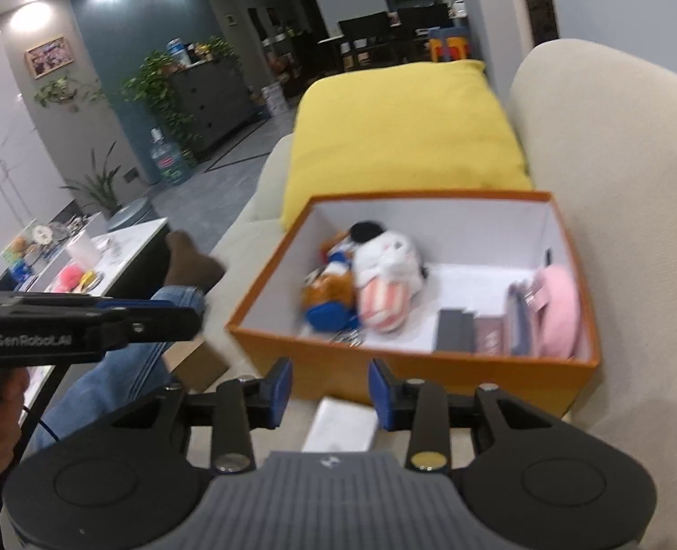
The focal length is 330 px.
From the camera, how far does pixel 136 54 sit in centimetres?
214.7

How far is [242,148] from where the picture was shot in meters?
2.77

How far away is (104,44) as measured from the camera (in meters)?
1.82

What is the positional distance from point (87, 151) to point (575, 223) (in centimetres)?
284.6

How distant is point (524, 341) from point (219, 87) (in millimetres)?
3571

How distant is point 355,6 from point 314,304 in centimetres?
456.4

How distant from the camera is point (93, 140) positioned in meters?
1.95

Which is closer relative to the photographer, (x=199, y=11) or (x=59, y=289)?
(x=59, y=289)

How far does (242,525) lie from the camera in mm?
38

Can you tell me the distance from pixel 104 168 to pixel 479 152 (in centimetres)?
243.5

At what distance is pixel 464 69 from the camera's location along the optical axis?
1.819ft

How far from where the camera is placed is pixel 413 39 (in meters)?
2.14

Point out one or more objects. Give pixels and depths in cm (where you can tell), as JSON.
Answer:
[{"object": "white card", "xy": [342, 424], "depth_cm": 27.8}, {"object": "maroon box", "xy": [490, 337], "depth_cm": 23.9}, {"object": "orange box", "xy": [427, 380]}, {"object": "yellow cushion", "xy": [405, 132], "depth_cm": 50.6}, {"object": "brown plush", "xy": [329, 292], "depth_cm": 36.3}, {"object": "pink pouch", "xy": [559, 310], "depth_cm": 19.9}]

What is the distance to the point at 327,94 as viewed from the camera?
61.1 centimetres

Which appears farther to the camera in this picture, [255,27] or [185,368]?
[255,27]

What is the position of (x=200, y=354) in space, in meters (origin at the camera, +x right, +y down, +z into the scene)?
(-0.166, 0.095, 0.372)

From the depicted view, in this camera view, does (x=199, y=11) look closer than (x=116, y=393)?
No

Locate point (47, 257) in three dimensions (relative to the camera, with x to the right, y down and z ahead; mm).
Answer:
(-1899, -136, 1585)
